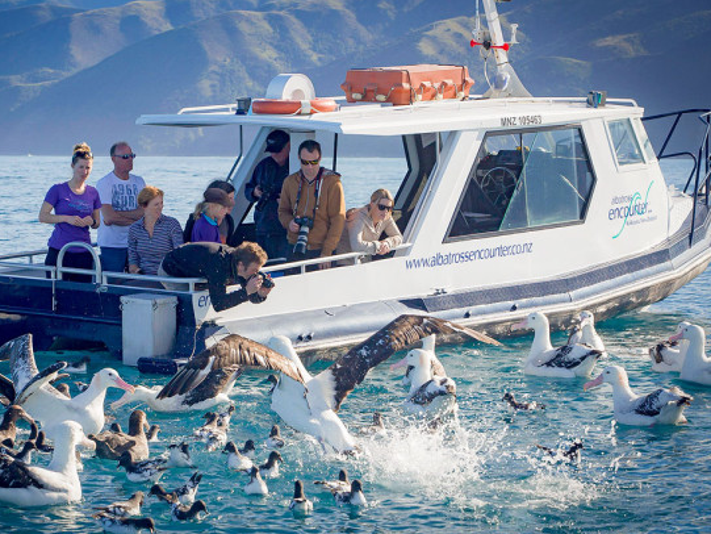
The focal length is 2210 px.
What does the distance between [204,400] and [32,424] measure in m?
2.18

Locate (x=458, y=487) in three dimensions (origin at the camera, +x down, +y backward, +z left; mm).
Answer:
(1634, -16399, -761)

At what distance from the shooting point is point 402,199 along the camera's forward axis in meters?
26.3

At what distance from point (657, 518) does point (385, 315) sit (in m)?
7.55

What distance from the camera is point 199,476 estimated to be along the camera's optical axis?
1559 cm

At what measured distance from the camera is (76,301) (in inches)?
839

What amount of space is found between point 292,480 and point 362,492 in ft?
3.63

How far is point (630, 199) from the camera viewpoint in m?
27.1

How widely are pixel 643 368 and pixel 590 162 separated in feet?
11.5

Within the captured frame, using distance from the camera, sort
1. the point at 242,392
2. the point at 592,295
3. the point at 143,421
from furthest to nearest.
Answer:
the point at 592,295, the point at 242,392, the point at 143,421

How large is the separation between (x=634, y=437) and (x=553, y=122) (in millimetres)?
7142

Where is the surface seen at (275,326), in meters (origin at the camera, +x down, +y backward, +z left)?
(0.57, -20.93, 0.76)

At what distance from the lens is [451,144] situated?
2376 cm

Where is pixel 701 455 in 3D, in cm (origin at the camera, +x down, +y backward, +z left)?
(151, -1773, -277)

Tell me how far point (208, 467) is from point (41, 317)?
5.16 metres

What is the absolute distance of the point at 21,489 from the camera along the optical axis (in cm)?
1539

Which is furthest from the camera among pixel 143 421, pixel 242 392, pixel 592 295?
pixel 592 295

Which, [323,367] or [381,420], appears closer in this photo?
[381,420]

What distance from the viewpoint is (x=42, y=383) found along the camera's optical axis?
17.9 meters

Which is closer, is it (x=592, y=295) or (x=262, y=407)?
(x=262, y=407)

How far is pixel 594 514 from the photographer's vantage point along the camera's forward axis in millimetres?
15163

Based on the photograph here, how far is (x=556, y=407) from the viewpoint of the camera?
68.0 feet
